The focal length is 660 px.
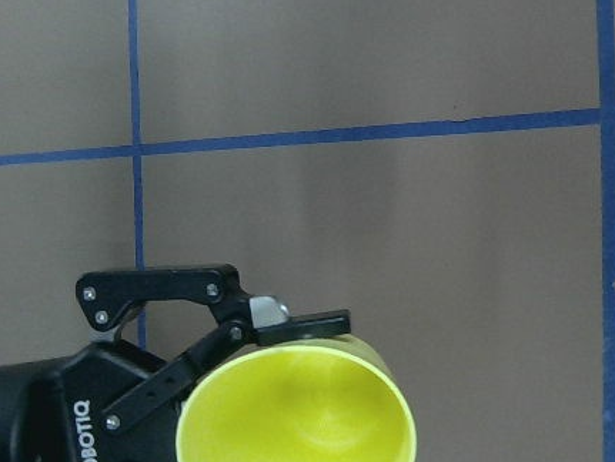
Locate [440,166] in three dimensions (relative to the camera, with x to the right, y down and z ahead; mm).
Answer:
(89, -44, 437)

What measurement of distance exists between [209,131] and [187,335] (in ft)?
0.561

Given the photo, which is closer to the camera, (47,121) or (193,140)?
(193,140)

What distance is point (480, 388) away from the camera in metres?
0.430

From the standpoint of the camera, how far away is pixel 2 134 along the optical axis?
67.6cm

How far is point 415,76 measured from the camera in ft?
1.452

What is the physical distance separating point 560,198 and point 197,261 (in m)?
0.295

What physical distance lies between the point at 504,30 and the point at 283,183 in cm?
19.5

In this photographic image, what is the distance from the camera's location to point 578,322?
39.5cm

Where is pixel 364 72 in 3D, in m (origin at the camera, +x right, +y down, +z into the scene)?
(0.040, -0.113, 0.463)

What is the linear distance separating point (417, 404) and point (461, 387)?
3.6 cm

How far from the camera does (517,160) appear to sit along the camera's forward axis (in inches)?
16.11

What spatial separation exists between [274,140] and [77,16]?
24.5 cm

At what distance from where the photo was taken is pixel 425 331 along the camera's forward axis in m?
0.448

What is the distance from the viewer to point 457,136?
430 millimetres

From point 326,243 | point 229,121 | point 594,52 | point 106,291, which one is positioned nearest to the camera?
point 106,291

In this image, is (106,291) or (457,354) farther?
(457,354)

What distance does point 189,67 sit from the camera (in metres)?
0.547

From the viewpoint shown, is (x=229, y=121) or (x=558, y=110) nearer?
(x=558, y=110)

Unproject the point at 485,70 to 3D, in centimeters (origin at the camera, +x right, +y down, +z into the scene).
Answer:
(11.5, -10.4, 41.7)

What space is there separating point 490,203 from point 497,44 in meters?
0.102

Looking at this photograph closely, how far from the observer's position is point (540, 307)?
0.406 metres

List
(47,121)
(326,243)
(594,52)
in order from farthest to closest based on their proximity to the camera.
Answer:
(47,121) → (326,243) → (594,52)
